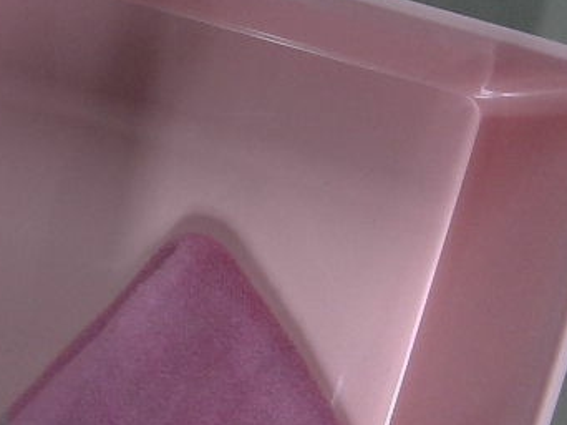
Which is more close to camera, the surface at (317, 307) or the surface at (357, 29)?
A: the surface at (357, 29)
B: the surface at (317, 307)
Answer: A
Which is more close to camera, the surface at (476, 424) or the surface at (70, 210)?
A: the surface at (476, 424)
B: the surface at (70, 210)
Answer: A
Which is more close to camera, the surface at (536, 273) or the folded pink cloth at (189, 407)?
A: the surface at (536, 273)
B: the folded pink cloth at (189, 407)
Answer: A
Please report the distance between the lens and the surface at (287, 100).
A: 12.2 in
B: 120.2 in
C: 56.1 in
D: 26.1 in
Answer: A
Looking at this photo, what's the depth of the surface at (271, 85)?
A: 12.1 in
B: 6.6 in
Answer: A
